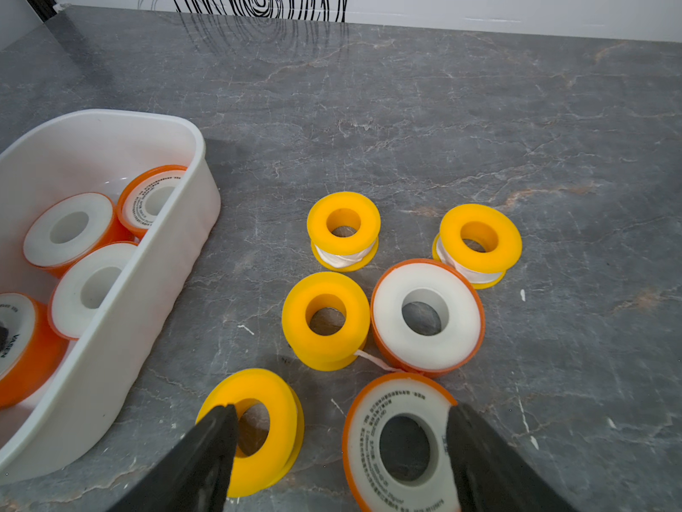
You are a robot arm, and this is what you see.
sideways move needed to align with the white storage box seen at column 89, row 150, in centimeters? Roughly is fine. Number only. Count right as positive. -23
Work out how far left or right the white-faced orange roll seen at column 78, row 225 is from the claw. Answer in centimeters. Roughly is fine. Number only. Positive means right. -22
Check whether the orange-rimmed roll seen at column 424, row 281 lies right of the TCP. yes
Left/right offset of the labelled orange roll seen at column 146, row 194 with respect to the end effector, in centimeters? Roughly is fine. Number only. Positive means right. -17
The white storage box — depth, in centimeters? Roughly is fine. Number only. 26
From this vantage point, how far off is the white-faced orange roll seen at column 78, row 225, in centimeters? Roughly is fine. Number only. 24
Is the labelled orange roll seen at column 146, row 194 higher or lower than the gripper's aim point in the wrist camera, and by what distance, in centimeters? Roughly is fine. Number only. Count up as positive. 2
